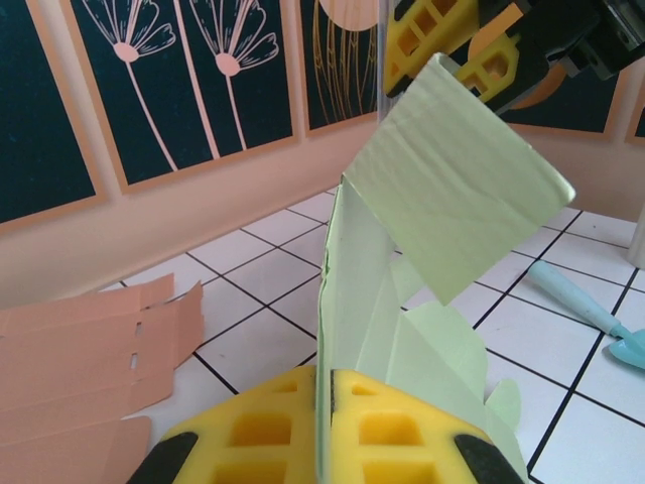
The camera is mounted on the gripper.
Q: Can you see whether point (x=202, y=174) or point (x=195, y=410) is farther from the camera?
A: point (x=202, y=174)
Q: What's the distance from my viewpoint to point (x=508, y=136) in millimeters?
A: about 81 mm
Q: depth from camera for point (x=318, y=256)
(in millimeters)
A: about 569 mm
Q: How far off is point (x=242, y=376) from whoever took this picture in millimeters?
A: about 382 mm
Q: How far is point (x=240, y=357) from me, looking through this camera in millimeters?
A: about 405 mm
Q: Has point (x=416, y=31) got more than 400 mm of space between it and the camera? Return a boolean.
A: false
